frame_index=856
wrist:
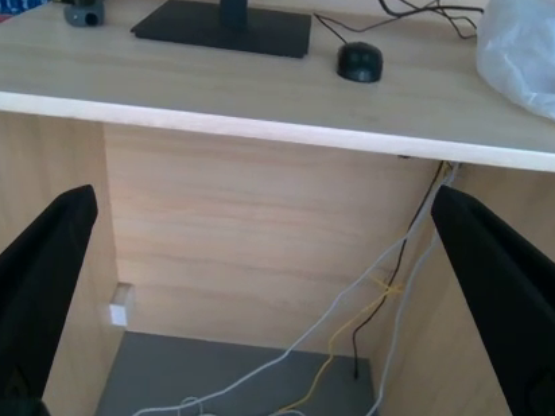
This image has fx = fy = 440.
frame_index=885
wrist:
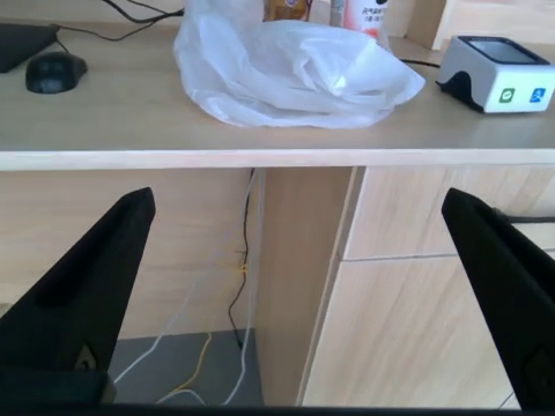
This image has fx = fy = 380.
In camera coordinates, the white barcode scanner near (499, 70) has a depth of 17.0 inches.
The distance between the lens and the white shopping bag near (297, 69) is 11.0 inches.
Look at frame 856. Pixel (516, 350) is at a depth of 3.8 inches.
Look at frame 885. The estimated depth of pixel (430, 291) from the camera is 21.0 inches.
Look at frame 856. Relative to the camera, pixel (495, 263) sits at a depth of 4.2 inches.
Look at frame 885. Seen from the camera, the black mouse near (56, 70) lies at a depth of 16.0 inches.
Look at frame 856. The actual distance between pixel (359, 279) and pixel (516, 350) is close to 40.3 inches.
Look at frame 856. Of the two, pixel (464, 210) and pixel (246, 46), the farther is pixel (246, 46).
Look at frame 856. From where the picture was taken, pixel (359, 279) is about 43.2 inches away.
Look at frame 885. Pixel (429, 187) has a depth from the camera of 15.9 inches.
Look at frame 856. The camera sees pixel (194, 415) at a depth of 42.9 inches.
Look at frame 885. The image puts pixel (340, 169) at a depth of 16.4 inches.
